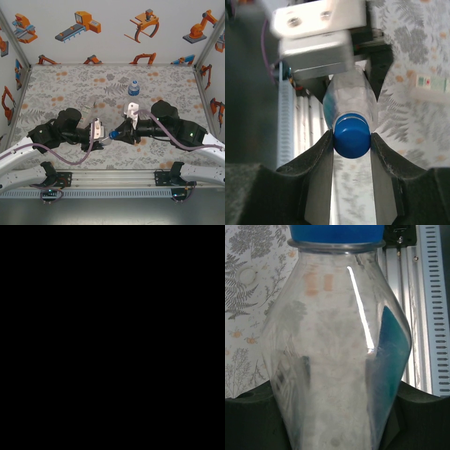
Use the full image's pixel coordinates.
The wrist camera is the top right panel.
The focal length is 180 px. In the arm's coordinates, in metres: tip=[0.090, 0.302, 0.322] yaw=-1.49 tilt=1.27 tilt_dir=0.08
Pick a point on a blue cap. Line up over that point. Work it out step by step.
Blue cap: at (352, 137)
Where the gripper would land: (353, 135)
Error right in the picture ≈ 0.000 m
Error up in the picture ≈ -0.007 m
Picture right, in the arm's axes = (cos(yaw), sin(yaw)) = (cos(-1.49), sin(-1.49)) = (0.081, -0.997)
Picture up, in the arm's axes = (-sin(yaw), cos(yaw)) = (0.997, 0.081)
Move = error right × picture right + error up × picture up = 0.000 × (0.081, -0.997) + (-0.007) × (0.997, 0.081) = (-0.007, -0.001) m
New position = tip + move = (0.090, 0.302) + (-0.007, -0.001) = (0.083, 0.301) m
Distance to move = √((-0.007)² + (-0.001)²) = 0.007 m
Already lined up (within 0.02 m)? 0.007 < 0.02, so yes
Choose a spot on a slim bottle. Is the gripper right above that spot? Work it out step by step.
Slim bottle: at (439, 86)
Where the gripper would land: (353, 135)
Error right in the picture ≈ 0.201 m
Error up in the picture ≈ 0.192 m
Picture right, in the arm's axes = (cos(yaw), sin(yaw)) = (cos(-1.49), sin(-1.49)) = (0.081, -0.997)
Picture up, in the arm's axes = (-sin(yaw), cos(yaw)) = (0.997, 0.081)
Move = error right × picture right + error up × picture up = 0.201 × (0.081, -0.997) + 0.192 × (0.997, 0.081) = (0.208, -0.185) m
New position = tip + move = (0.090, 0.302) + (0.208, -0.185) = (0.298, 0.117) m
Distance to move = √(0.208² + (-0.185)²) = 0.278 m
Lined up (within 0.02 m)? 0.278 ≥ 0.02, so no
